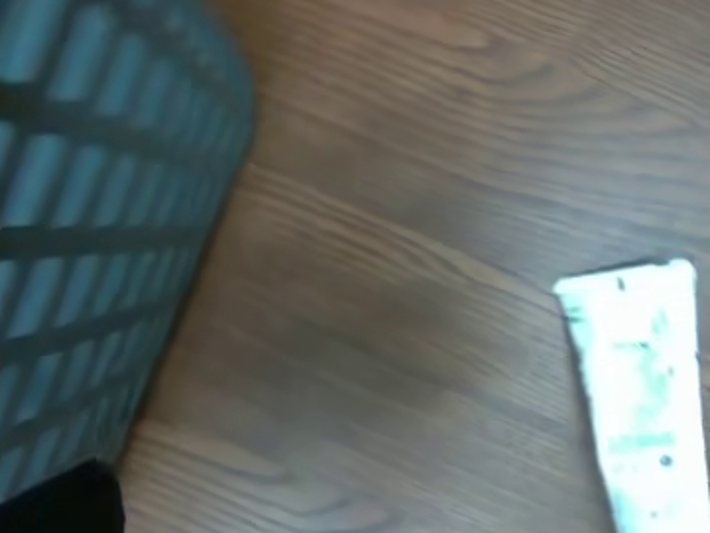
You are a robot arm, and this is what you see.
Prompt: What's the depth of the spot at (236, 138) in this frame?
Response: around 33.8 cm

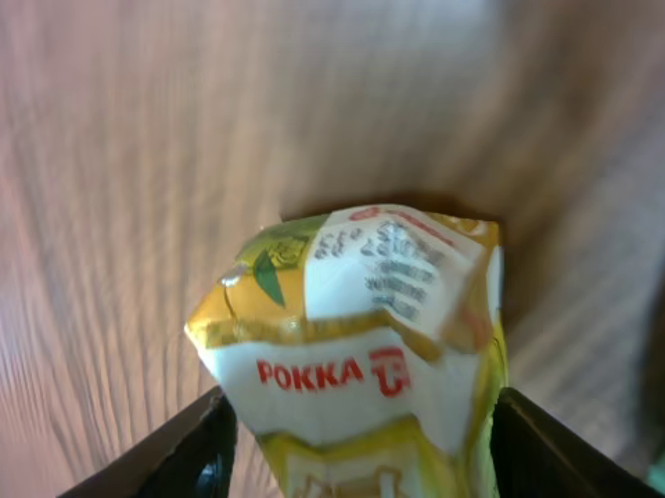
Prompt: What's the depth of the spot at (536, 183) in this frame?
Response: around 8.6 cm

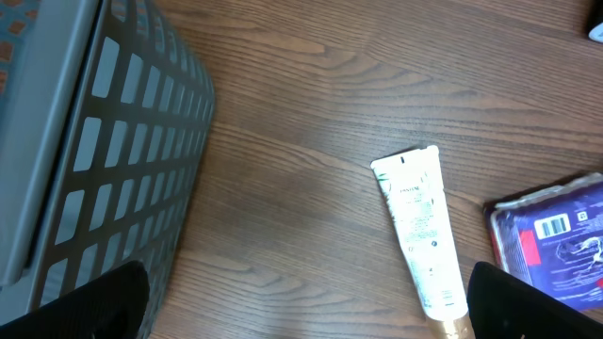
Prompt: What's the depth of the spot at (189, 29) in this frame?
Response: around 36.9 cm

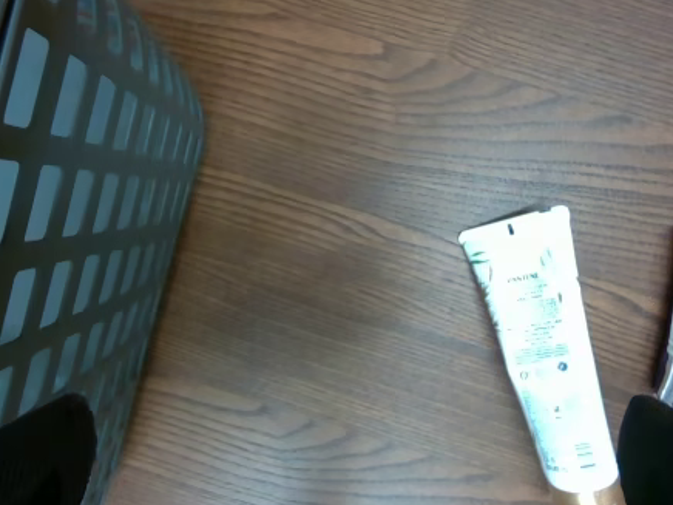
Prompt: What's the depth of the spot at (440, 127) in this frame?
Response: around 36.3 cm

